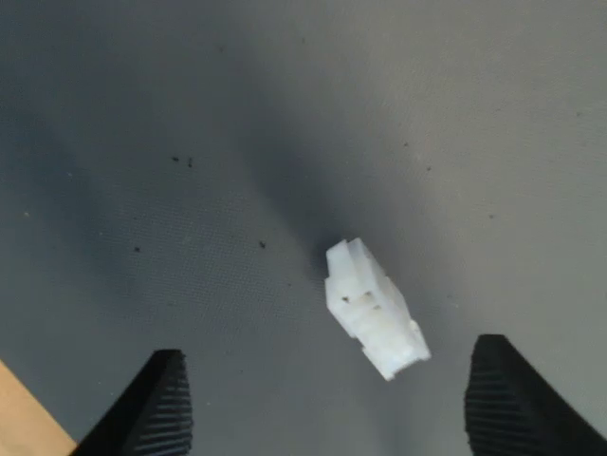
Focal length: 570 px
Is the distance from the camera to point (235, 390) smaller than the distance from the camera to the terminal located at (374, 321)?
No.

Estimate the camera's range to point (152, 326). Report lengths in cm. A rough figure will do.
It's about 15 cm away.

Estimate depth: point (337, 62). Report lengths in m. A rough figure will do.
Close to 0.12 m.

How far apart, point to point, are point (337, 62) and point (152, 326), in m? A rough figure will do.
About 0.08 m, straight-line.

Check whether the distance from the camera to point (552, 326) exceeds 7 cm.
Yes.

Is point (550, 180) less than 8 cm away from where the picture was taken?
No.

